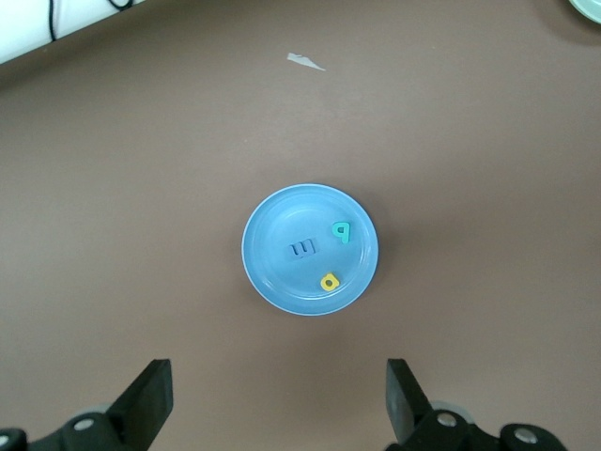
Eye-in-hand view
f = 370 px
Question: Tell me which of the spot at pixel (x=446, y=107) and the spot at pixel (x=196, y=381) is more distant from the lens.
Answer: Probably the spot at pixel (x=196, y=381).

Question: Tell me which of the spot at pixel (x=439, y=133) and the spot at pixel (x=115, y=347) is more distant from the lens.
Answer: Probably the spot at pixel (x=115, y=347).

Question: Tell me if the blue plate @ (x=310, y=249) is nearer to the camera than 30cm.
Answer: No.

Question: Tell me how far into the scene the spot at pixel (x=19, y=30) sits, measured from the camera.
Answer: About 50.7cm from the camera.

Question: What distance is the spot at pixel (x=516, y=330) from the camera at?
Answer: Depth: 55.5cm.

